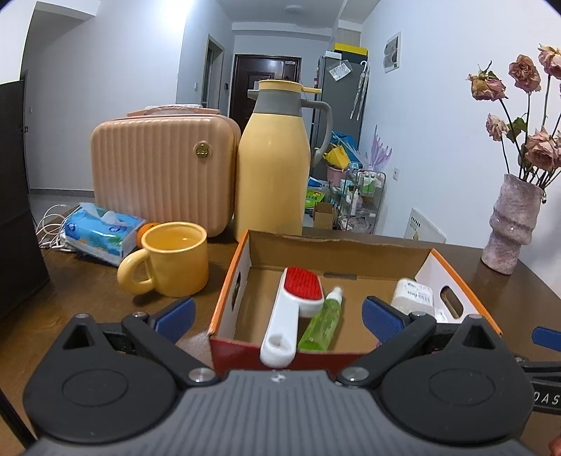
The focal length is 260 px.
[INFO] deeper of the point at <435, 113> and the point at <208, 97>: the point at <208, 97>
[INFO] farther target (the point at <448, 316>, the point at <123, 189>): the point at <123, 189>
[INFO] Euclidean the point at <448, 316>–the point at <435, 113>: 135.8 cm
[INFO] estimated depth of the point at <133, 142>: 40.8 cm
[INFO] the point at <342, 260> depth value: 42.4 cm
